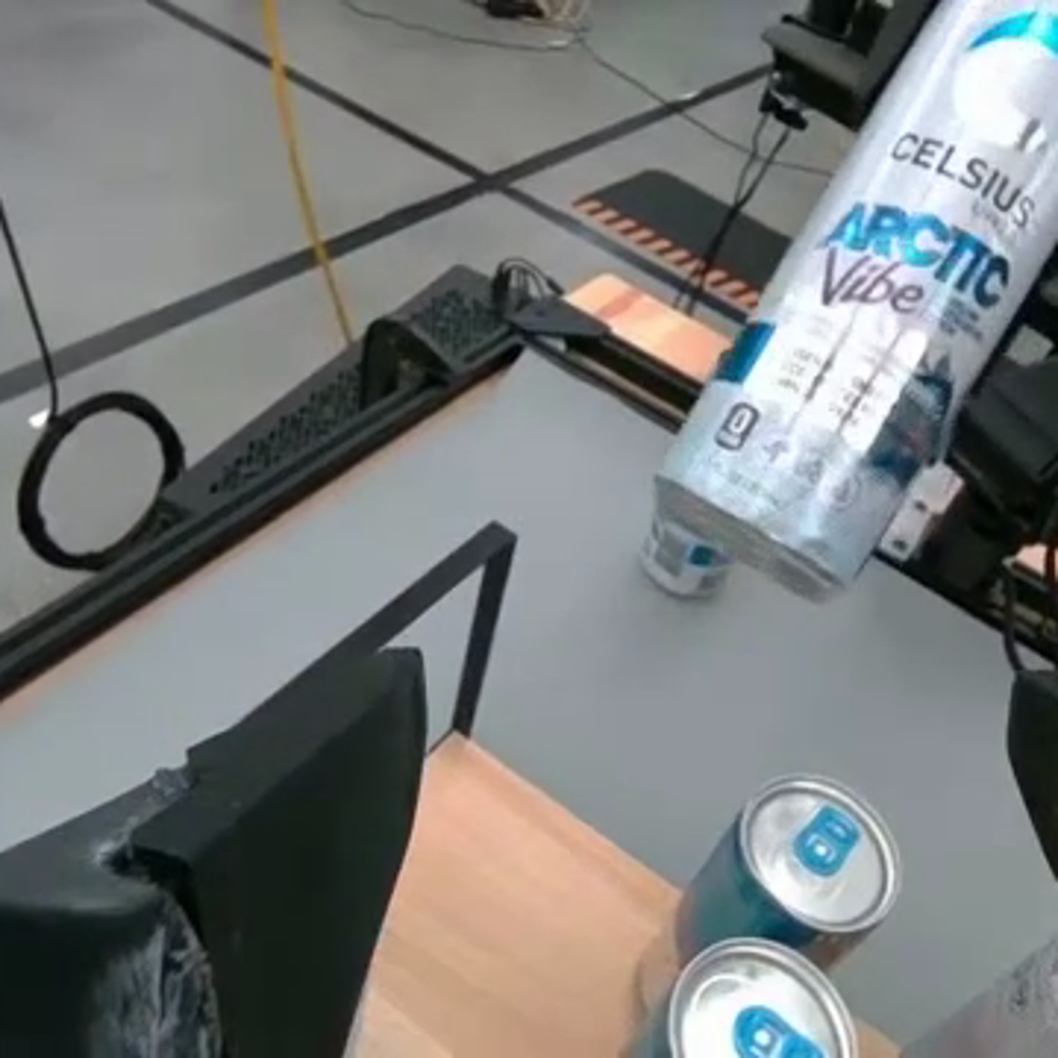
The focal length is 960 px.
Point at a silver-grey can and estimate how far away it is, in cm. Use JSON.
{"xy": [797, 880], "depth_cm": 28.5}
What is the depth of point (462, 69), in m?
3.259
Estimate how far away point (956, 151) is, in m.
0.224
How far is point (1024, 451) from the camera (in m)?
0.573
